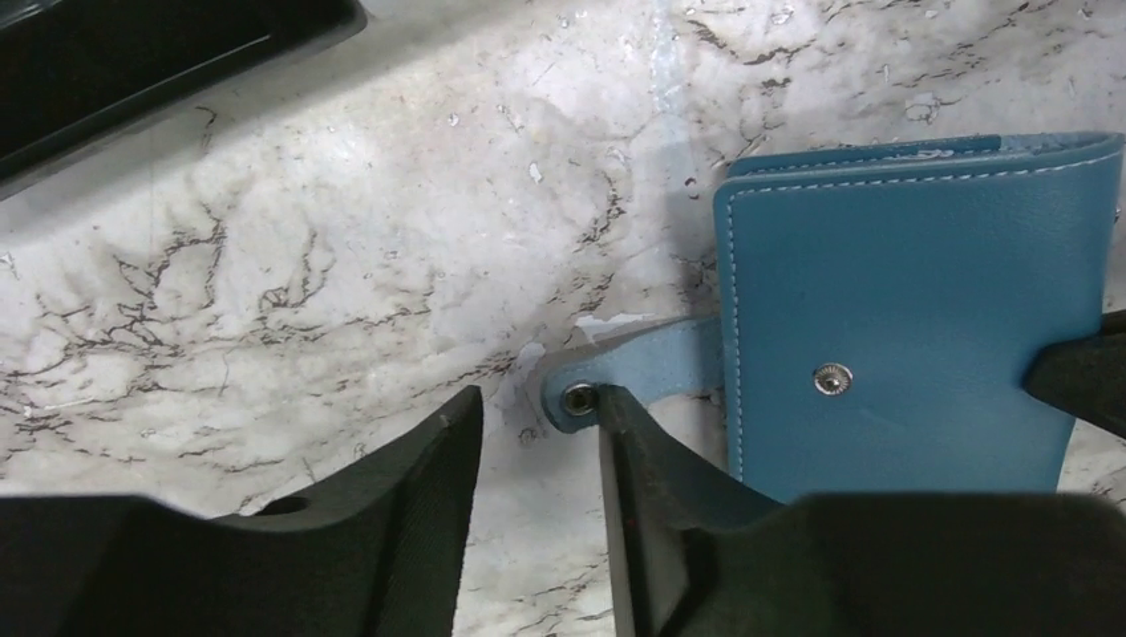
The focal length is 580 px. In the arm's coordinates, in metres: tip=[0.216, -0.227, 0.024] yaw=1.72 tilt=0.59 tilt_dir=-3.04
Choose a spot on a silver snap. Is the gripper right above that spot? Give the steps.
Silver snap: pixel (834, 374)
Spot straight below the gripper: (540, 397)
Offset right in the image ~ 0.071 m
Offset up in the image ~ 0.010 m
Image right, in the arm's axes = (cos(yaw), sin(yaw)) = (cos(1.72), sin(1.72)) = (-0.149, 0.989)
Image up, in the arm's axes = (-sin(yaw), cos(yaw)) = (-0.989, -0.149)
Move = offset right * image right + offset up * image up = 0.071 * (-0.149, 0.989) + 0.010 * (-0.989, -0.149) = (-0.020, 0.069) m
Goal = tip + move = (0.216, -0.227) + (-0.020, 0.069) = (0.196, -0.158) m
Distance to move = sqrt((-0.020)**2 + 0.069**2) = 0.072 m
Lined up (within 0.02 m)? 0.072 >= 0.02, so no
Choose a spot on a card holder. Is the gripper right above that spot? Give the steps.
Card holder: pixel (912, 255)
Spot straight below the gripper: (540, 397)
Offset right in the image ~ 0.080 m
Offset up in the image ~ 0.041 m
Image right, in the arm's axes = (cos(yaw), sin(yaw)) = (cos(1.72), sin(1.72)) = (-0.149, 0.989)
Image up, in the arm's axes = (-sin(yaw), cos(yaw)) = (-0.989, -0.149)
Move = offset right * image right + offset up * image up = 0.080 * (-0.149, 0.989) + 0.041 * (-0.989, -0.149) = (-0.052, 0.073) m
Goal = tip + move = (0.216, -0.227) + (-0.052, 0.073) = (0.164, -0.154) m
Distance to move = sqrt((-0.052)**2 + 0.073**2) = 0.090 m
Lined up (within 0.02 m)? 0.090 >= 0.02, so no
